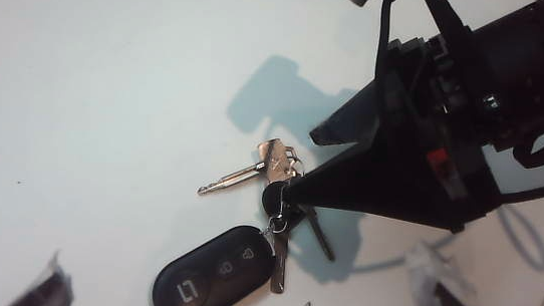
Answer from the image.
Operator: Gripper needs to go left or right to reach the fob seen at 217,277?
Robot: left
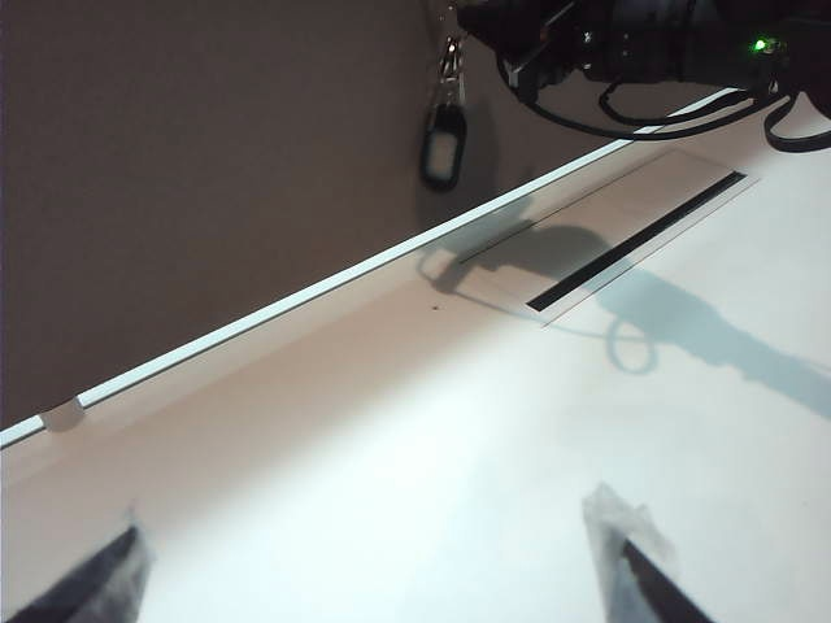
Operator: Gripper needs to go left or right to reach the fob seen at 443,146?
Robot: right
